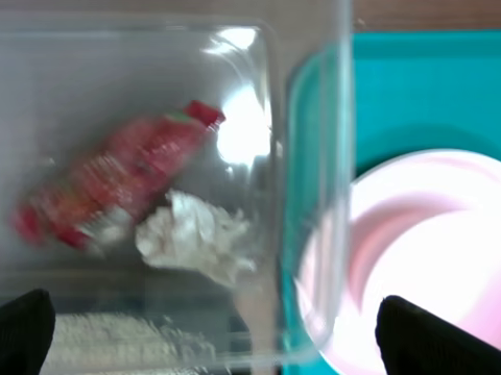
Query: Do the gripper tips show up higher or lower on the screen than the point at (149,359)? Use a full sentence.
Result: The gripper tips are higher in the shot.
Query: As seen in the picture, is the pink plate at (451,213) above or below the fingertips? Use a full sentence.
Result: In the picture, the pink plate at (451,213) is above the fingertips.
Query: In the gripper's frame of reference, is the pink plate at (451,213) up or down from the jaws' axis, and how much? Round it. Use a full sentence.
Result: The up/down move of the end effector in its own frame that lines it up with the pink plate at (451,213) is 3 cm down.
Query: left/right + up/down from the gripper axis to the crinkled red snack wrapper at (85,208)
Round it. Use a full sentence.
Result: In the end effector's frame, pointing the fingers straight at the crinkled red snack wrapper at (85,208) calls for a shift of 9 cm left and 4 cm down.
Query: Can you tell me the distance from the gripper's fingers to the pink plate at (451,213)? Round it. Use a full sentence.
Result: The straight-line distance between the gripper tips and the pink plate at (451,213) is 17 cm.
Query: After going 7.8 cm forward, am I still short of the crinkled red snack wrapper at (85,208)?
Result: Yep.
